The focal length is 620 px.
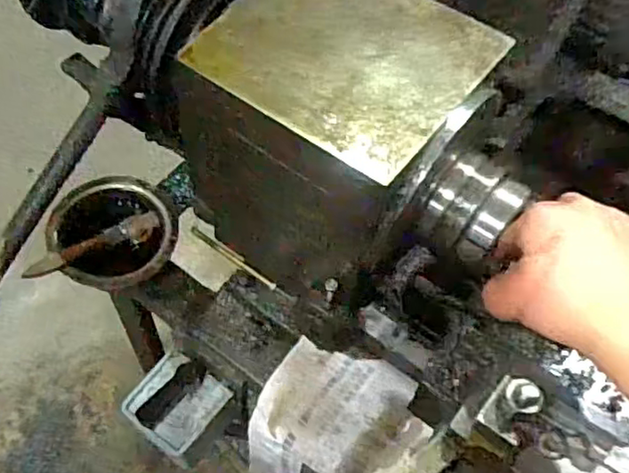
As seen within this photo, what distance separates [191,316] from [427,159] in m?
0.365

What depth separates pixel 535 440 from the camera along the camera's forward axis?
405 mm

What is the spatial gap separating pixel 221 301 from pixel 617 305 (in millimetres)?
415

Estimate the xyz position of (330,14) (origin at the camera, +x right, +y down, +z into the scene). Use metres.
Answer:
(0.009, -0.155, 0.468)

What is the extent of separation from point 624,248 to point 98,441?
1193 mm

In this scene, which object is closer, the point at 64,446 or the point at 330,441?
the point at 330,441

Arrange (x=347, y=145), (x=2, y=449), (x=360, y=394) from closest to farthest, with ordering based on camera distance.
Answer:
(x=347, y=145), (x=360, y=394), (x=2, y=449)

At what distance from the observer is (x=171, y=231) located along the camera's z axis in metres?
0.657

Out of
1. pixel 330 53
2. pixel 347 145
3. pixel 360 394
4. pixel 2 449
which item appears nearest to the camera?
pixel 347 145

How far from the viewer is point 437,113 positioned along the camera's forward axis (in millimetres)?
416

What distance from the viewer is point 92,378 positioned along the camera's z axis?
4.393ft

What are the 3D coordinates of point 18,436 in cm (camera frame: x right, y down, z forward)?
(-64.7, 43.3, 125.8)

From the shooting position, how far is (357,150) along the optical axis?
396mm

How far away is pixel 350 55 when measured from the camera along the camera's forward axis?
0.434 meters

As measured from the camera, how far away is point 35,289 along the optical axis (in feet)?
4.325

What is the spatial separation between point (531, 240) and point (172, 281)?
40.0 cm

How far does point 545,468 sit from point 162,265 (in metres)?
0.420

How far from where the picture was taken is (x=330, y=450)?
603 millimetres

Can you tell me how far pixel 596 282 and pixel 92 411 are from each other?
1.220 metres

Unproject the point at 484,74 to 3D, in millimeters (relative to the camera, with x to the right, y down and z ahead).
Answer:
(106, -102, 434)

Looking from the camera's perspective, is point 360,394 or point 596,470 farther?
point 360,394

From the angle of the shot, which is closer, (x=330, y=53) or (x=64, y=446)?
(x=330, y=53)

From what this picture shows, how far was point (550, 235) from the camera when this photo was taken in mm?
375
